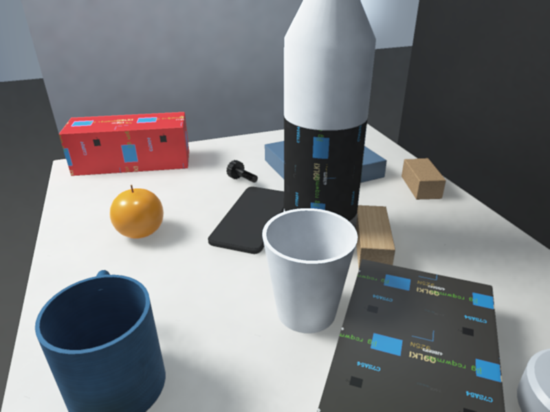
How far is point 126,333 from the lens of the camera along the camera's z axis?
0.984 feet

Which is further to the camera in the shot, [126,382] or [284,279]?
[284,279]

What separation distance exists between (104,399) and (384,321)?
0.228 metres

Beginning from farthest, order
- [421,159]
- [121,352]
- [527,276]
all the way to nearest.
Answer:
1. [421,159]
2. [527,276]
3. [121,352]

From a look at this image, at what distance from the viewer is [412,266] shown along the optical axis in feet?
1.610

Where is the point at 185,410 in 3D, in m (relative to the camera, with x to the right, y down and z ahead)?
(-0.070, 0.161, 0.343)

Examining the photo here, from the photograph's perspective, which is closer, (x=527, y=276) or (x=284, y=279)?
(x=284, y=279)

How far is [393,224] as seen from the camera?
1.841ft

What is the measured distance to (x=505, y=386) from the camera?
358 millimetres

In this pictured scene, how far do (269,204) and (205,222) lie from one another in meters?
0.089

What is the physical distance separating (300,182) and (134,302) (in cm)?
20.7

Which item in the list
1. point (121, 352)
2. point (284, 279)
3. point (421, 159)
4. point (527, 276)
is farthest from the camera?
point (421, 159)

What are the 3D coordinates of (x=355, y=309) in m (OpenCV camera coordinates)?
(0.071, 0.091, 0.386)

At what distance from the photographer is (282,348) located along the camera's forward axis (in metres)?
0.394

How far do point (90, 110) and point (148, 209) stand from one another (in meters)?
0.486

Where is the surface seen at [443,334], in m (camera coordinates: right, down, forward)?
(0.139, 0.106, 0.361)

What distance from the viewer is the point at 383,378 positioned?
326 mm

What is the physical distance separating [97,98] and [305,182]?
23.88 inches

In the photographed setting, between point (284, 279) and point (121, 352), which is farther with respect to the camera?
point (284, 279)

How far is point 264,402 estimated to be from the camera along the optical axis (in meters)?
0.348

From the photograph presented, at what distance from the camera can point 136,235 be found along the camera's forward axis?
1.697ft

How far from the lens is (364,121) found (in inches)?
17.40

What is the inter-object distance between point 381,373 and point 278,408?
0.283 ft
